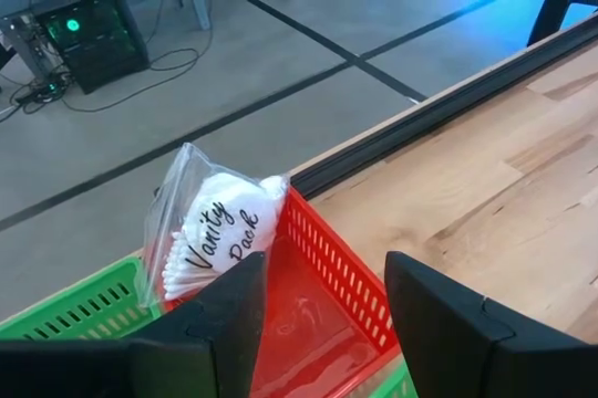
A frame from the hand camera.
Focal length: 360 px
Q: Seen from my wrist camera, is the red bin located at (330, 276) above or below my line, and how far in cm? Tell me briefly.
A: Move 8.2 centimetres down.
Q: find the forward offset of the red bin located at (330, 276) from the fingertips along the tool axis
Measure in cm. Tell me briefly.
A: 12.6 centimetres or so.
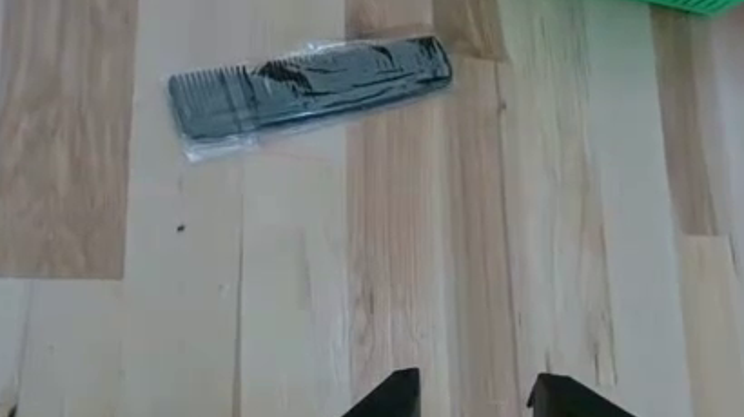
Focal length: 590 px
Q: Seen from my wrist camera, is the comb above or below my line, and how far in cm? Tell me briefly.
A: Move 4.9 centimetres up.
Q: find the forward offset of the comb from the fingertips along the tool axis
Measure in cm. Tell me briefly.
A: 17.9 centimetres or so.
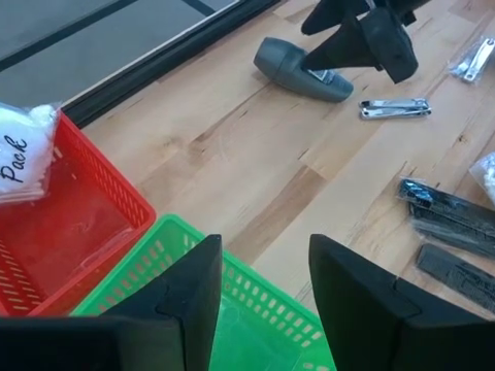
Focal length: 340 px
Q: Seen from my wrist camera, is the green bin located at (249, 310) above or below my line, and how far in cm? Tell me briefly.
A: Move 11.9 centimetres down.
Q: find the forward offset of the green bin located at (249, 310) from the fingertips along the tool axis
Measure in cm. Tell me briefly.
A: 11.1 centimetres or so.
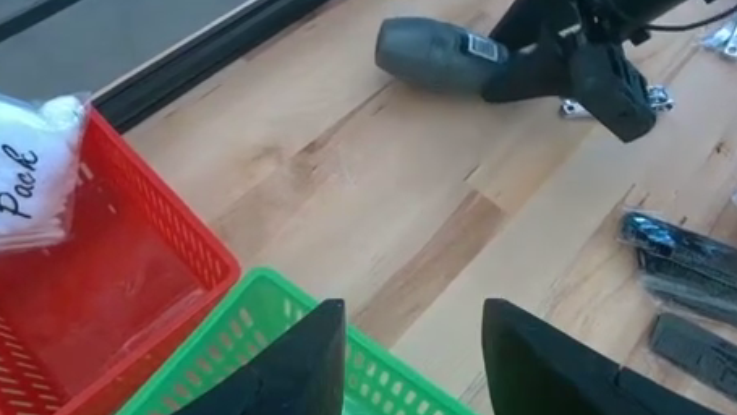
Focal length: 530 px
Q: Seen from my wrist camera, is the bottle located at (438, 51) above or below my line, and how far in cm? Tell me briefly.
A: Move 4.6 centimetres up.
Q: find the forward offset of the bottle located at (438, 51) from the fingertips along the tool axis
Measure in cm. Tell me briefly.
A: 27.5 centimetres or so.
